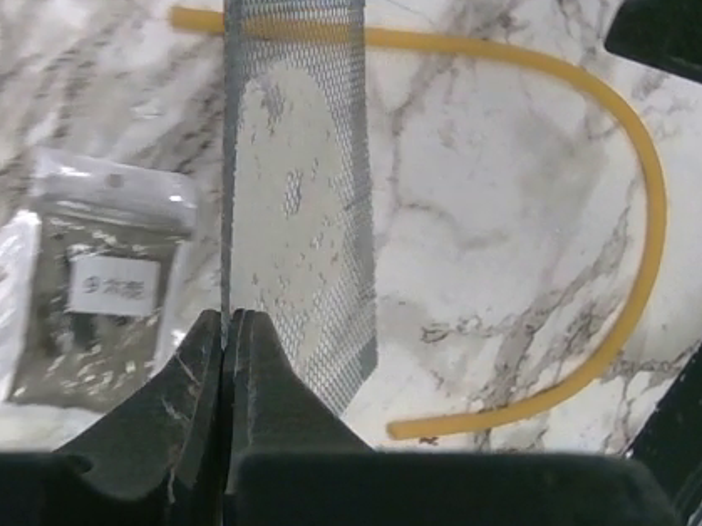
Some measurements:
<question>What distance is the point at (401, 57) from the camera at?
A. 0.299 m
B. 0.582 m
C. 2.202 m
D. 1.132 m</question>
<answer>A. 0.299 m</answer>
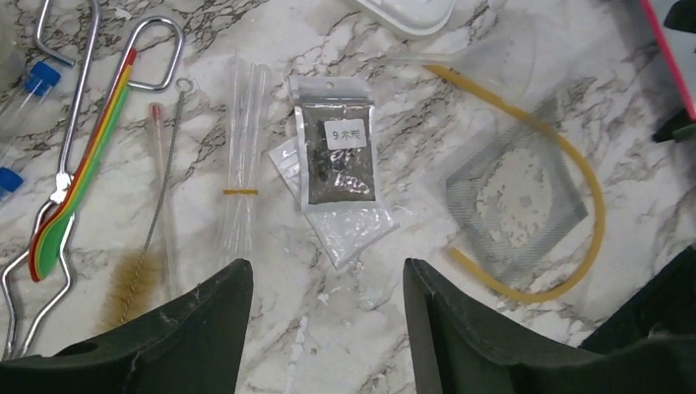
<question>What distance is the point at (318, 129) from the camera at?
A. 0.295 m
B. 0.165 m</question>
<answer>A. 0.295 m</answer>
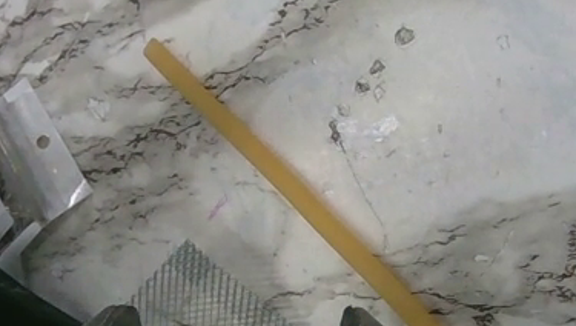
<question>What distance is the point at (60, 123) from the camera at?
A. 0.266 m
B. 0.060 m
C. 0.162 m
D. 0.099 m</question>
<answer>A. 0.266 m</answer>
